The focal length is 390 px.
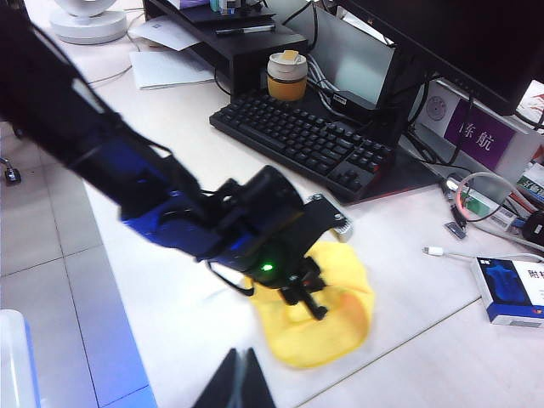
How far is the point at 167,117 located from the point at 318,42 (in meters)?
0.421

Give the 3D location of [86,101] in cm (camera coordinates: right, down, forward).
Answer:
(-13.6, -7.2, 27.7)

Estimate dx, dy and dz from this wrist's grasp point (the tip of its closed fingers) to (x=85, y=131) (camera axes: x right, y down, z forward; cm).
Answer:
(-12.8, -8.8, 18.2)

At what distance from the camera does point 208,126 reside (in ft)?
2.714

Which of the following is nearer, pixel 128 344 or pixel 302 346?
pixel 302 346

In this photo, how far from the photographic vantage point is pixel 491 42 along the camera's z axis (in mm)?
408

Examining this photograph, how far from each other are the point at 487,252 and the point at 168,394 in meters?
0.504

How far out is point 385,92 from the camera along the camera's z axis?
69.8 centimetres

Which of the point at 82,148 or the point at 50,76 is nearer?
the point at 50,76

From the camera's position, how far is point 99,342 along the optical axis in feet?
4.544

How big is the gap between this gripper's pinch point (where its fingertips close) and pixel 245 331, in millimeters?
411

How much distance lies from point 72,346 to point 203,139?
3.374ft

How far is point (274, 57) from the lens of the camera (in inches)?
32.10

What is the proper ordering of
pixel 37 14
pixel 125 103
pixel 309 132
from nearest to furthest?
pixel 309 132 < pixel 125 103 < pixel 37 14

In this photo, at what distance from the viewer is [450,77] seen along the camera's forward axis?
462mm

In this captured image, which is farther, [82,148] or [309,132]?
[309,132]

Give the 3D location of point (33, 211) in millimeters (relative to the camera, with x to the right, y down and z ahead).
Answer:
(-1150, 40, 1836)

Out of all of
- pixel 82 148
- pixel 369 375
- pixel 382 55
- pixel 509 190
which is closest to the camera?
pixel 82 148

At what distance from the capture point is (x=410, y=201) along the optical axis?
689 mm

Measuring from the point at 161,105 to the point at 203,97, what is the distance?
100 mm

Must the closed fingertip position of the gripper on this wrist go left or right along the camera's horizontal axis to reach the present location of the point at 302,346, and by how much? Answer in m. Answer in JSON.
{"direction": "right", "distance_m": 0.039}

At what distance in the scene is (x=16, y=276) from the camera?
1.566 m

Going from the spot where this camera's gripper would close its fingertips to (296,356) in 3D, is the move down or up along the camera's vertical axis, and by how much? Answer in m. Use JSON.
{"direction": "down", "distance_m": 0.143}

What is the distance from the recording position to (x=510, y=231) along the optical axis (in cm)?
63.8

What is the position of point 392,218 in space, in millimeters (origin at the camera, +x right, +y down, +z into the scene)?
(196, 26, 656)

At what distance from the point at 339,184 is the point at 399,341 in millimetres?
269

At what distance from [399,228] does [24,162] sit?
2.158m
